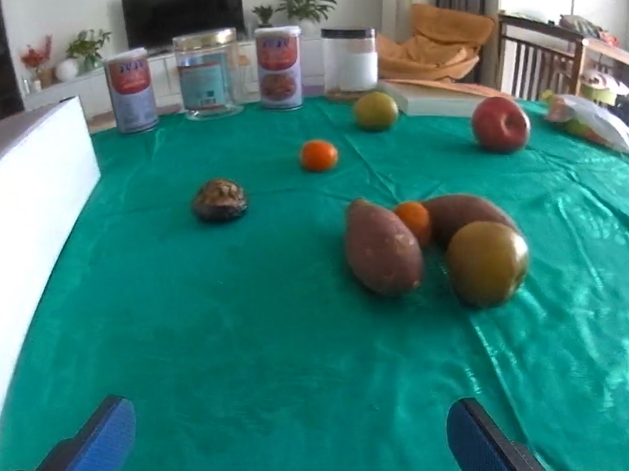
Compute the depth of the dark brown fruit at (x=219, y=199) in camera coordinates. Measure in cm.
27.3 centimeters
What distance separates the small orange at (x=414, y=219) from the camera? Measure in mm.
229 millimeters
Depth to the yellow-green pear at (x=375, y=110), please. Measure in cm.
40.3 centimeters
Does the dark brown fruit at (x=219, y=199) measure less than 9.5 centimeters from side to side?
yes
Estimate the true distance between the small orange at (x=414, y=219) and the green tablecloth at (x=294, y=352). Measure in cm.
11.2 centimeters
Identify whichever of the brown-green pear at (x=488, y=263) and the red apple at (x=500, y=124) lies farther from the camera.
the red apple
